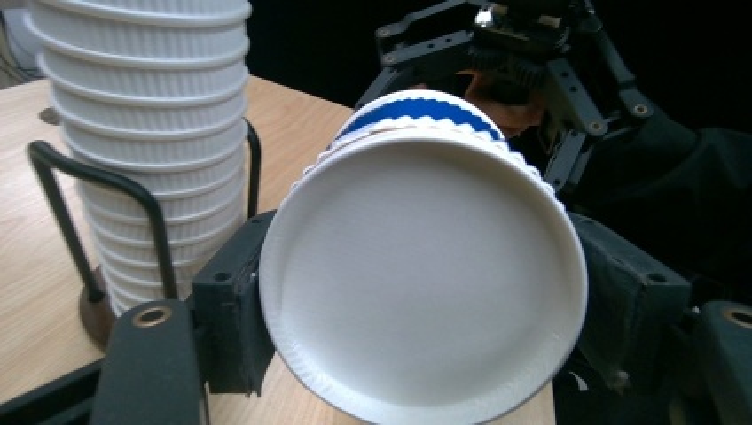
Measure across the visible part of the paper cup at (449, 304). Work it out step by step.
Actual size ≈ 6.1 cm
Opposite edges: (312, 167), (536, 391)
Size in the image = √((536 − 312)² + (391 − 167)²) = 317 px
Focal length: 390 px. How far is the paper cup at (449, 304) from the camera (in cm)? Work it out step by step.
Depth = focal length × actual size ÷ size in the image = 390 × 6.1 ÷ 317 = 7.5 cm
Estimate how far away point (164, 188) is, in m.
0.168
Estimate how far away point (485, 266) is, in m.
0.074
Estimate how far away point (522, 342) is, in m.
0.077
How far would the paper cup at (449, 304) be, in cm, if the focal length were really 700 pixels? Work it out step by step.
Depth = focal length × actual size ÷ size in the image = 700 × 6.1 ÷ 317 = 13.5 cm
